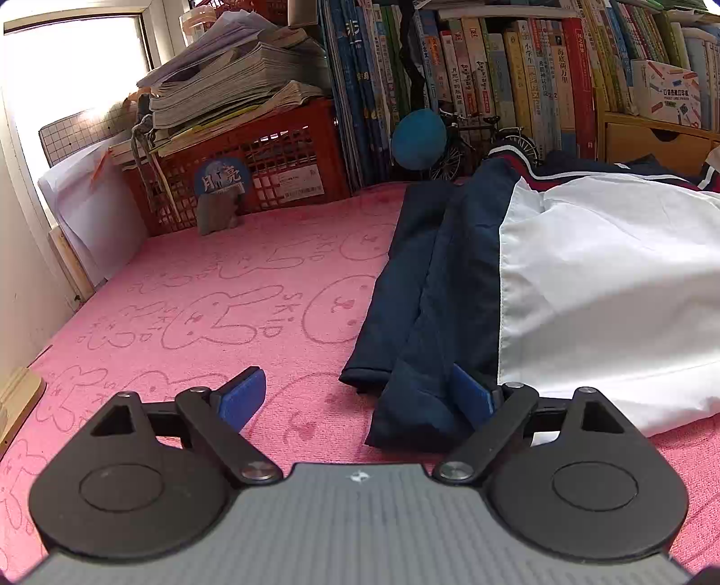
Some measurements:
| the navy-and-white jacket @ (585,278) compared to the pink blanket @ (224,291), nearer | The navy-and-white jacket |
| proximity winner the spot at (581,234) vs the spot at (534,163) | The spot at (581,234) |
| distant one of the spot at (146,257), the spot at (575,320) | The spot at (146,257) |
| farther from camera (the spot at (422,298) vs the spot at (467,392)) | The spot at (422,298) |
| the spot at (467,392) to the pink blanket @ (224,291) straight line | 23.9 cm |
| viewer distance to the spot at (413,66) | 34.2 cm |
